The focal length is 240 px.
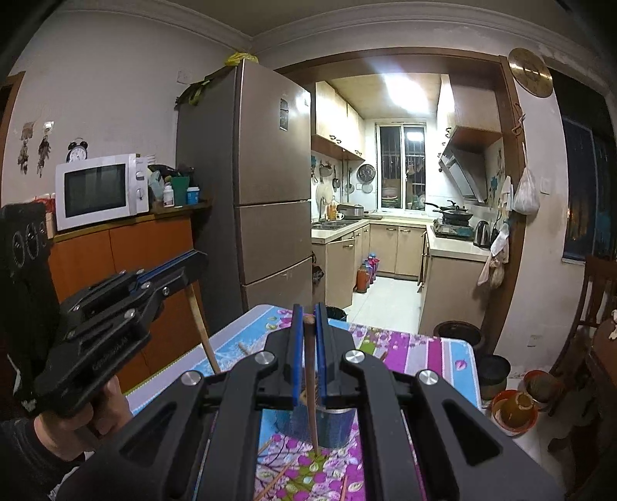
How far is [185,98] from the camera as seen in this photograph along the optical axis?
1.010m

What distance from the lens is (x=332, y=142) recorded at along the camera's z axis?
2.150 meters

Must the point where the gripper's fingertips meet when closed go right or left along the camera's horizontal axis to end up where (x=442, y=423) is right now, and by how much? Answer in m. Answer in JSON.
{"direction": "right", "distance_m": 0.035}

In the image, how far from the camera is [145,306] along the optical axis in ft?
0.318

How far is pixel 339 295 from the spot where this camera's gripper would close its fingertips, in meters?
2.033

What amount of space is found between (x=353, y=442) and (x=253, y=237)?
0.865 m

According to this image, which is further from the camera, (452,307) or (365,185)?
(365,185)

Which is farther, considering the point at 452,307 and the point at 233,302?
the point at 452,307

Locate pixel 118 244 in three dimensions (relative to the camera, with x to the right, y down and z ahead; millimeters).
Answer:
(-722, -40, 678)

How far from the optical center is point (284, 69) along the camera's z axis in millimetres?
1338

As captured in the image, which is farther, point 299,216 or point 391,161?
point 391,161

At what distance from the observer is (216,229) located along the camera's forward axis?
1044 mm

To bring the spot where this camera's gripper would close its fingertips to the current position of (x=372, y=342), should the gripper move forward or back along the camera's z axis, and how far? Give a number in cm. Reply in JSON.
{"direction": "forward", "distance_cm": 51.3}

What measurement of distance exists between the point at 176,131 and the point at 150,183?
559 mm

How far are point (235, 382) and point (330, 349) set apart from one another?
3.6 cm

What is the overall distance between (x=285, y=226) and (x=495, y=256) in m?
1.259

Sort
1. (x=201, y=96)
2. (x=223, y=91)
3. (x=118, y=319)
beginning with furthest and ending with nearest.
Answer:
(x=201, y=96)
(x=223, y=91)
(x=118, y=319)

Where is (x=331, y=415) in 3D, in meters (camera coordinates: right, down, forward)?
(0.032, 0.230, 0.283)

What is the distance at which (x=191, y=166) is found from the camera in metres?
1.076

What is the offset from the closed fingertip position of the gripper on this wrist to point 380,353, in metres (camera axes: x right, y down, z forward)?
(0.192, 0.233, 0.458)

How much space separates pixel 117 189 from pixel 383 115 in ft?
11.026

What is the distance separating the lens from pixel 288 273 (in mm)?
1258

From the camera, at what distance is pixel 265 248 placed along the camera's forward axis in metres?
1.086

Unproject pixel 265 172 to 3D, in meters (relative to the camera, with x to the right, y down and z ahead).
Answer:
(-0.199, -0.373, 1.016)

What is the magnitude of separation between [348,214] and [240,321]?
98.88 inches

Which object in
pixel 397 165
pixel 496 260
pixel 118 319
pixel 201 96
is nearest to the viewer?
pixel 118 319

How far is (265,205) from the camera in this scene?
1044 millimetres
